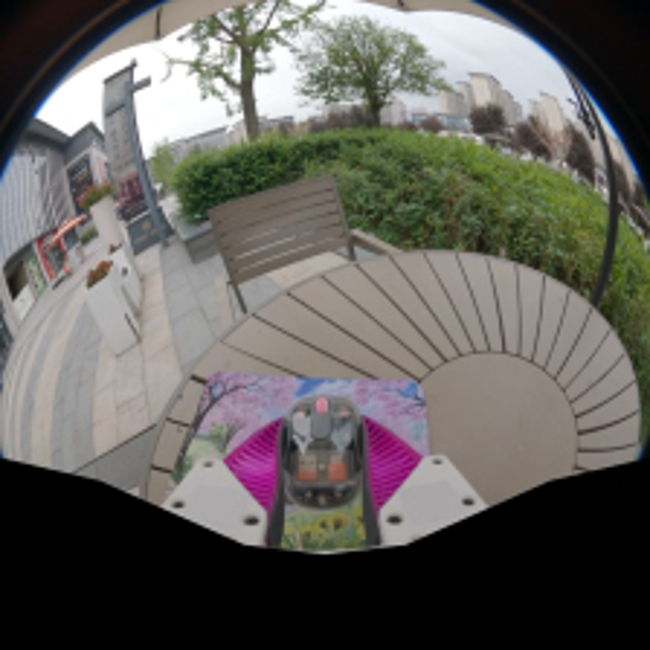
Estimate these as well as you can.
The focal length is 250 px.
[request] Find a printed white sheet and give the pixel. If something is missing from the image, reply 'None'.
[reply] None
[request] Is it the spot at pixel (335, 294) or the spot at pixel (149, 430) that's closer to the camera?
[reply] spot at pixel (335, 294)
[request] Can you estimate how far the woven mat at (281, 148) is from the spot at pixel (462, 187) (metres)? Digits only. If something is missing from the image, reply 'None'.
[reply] None
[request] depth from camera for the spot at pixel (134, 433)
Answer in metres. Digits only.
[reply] 1.04
